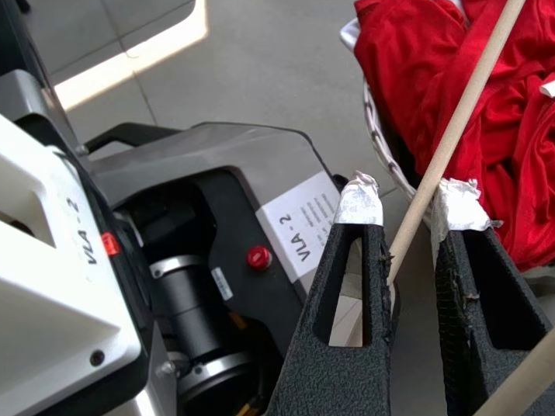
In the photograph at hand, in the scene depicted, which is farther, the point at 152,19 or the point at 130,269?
the point at 152,19

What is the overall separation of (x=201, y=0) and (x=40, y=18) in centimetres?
38.9

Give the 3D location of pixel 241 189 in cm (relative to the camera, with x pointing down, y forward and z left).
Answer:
(-2.3, 65.0, 4.1)

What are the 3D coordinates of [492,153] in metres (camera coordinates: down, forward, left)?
(-0.050, 0.434, -0.195)

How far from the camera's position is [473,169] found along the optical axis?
408 mm

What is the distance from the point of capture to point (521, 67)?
449 mm

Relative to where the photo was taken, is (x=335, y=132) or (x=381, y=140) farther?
(x=335, y=132)

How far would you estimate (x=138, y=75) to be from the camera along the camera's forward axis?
3.641 feet

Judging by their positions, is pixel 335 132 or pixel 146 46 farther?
pixel 146 46

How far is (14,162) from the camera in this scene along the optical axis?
38.8 cm

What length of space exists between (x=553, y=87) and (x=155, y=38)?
91.0cm

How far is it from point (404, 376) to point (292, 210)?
1.099 ft

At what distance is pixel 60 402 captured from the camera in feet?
1.272

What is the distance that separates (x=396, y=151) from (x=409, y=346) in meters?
0.364

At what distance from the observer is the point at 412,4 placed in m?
0.530

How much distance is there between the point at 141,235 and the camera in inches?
27.92

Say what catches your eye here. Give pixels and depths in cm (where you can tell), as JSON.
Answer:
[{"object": "garment", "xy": [541, 140], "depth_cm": 39.3}, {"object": "rod", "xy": [476, 87]}]

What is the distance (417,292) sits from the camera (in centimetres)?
78.1
